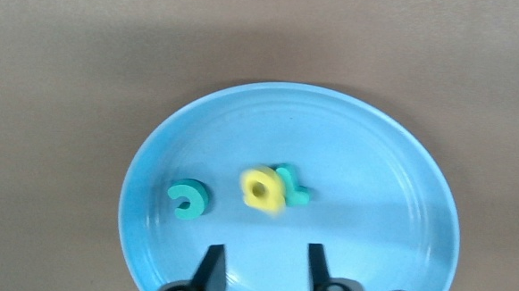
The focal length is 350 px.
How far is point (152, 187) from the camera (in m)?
0.21
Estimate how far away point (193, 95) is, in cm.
20.2
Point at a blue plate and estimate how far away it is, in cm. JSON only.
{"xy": [381, 212], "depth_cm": 20.7}
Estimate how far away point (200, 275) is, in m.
0.13
